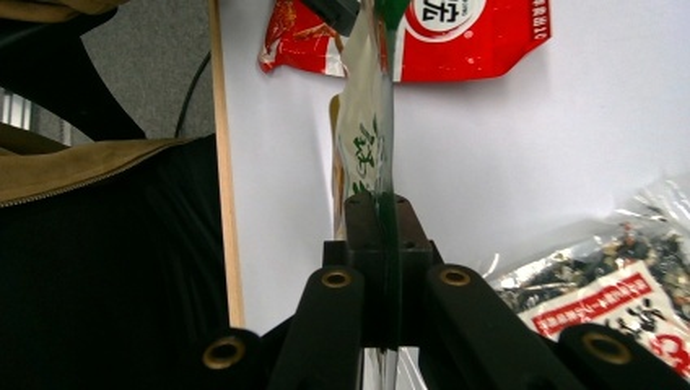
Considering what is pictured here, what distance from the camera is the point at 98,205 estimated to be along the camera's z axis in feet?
0.991

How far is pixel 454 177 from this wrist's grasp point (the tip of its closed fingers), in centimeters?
16.7

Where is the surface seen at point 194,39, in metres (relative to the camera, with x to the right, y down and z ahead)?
(-0.445, -0.462, 1.044)

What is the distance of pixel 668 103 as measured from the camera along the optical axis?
0.265 meters

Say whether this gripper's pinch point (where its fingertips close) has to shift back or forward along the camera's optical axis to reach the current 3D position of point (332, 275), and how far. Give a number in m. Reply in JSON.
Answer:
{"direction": "back", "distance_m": 0.041}

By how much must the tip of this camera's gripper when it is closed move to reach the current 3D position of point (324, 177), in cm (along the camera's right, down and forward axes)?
(-2.4, -1.9, 15.4)

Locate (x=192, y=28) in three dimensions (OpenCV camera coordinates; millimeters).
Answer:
(-454, -500, 1054)

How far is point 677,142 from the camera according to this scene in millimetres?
258

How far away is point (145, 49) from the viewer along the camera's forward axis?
1.049m

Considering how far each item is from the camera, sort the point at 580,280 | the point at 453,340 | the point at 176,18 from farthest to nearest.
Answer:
the point at 176,18 → the point at 580,280 → the point at 453,340

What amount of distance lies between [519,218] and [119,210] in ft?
1.091

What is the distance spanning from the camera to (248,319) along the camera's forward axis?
0.819ft

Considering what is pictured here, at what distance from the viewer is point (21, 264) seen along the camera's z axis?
0.783 ft

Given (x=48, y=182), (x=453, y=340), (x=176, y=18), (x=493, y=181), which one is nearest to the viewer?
(x=453, y=340)

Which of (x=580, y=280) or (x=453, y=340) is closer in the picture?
(x=453, y=340)

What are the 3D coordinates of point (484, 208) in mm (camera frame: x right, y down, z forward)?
(101, 10, 256)

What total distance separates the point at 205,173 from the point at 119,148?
0.277ft

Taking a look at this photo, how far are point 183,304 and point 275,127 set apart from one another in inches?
6.87

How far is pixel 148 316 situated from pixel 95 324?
0.038 metres

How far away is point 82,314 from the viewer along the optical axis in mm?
246

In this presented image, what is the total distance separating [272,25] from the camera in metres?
0.271

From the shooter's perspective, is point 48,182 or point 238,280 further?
point 48,182

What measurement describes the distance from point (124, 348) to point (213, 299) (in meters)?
0.077

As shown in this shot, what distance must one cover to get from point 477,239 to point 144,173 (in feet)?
1.068

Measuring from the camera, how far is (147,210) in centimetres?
33.6

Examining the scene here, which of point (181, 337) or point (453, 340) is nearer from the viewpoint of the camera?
point (453, 340)

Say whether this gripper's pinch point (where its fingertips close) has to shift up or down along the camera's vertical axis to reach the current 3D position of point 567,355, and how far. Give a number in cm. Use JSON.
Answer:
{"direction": "down", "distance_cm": 1.9}
